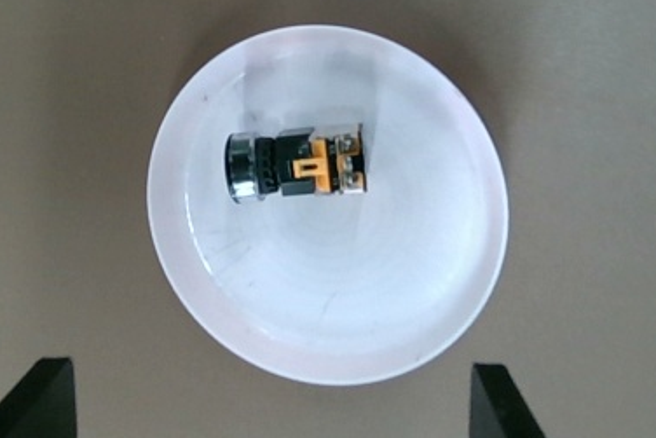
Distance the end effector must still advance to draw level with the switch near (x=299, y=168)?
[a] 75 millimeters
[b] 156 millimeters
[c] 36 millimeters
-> [b]
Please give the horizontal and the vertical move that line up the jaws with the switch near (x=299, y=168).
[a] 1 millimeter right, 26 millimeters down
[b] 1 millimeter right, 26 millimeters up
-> [b]
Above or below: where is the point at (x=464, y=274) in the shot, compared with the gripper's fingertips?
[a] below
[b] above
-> [b]
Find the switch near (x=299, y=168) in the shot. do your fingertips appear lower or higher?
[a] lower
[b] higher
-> [a]
